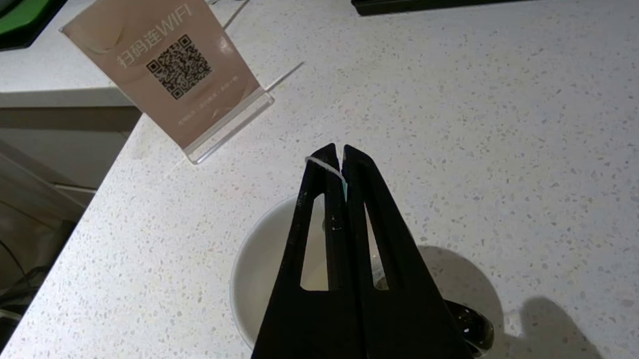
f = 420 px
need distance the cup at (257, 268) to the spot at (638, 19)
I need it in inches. Roughly 12.9 in.
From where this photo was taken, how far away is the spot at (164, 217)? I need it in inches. Roughly 14.8 in.
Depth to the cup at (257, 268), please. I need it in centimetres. Roughly 21.2 cm.
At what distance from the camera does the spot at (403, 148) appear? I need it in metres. Roughly 0.328 m.
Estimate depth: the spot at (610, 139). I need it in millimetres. Roughly 276 mm.
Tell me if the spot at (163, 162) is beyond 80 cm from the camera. No.
